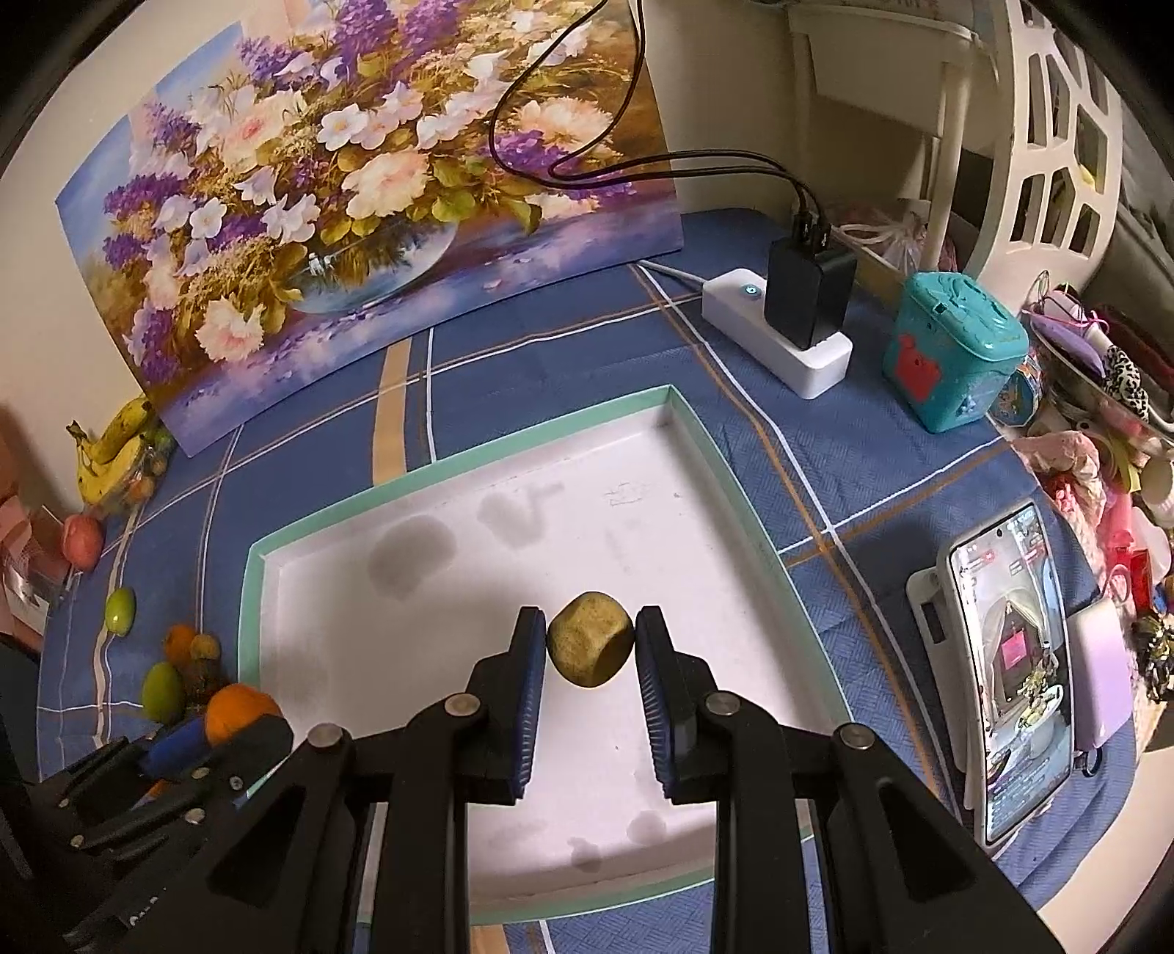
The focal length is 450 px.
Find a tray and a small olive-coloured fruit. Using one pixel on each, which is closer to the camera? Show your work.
Tray: pixel (373, 604), depth ~ 23.5 cm
Small olive-coloured fruit: pixel (588, 637), depth ~ 11.4 cm
Depths: 11.4 < 23.5
Answer: small olive-coloured fruit
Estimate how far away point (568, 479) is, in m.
0.255
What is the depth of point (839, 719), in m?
0.146
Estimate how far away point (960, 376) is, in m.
0.187
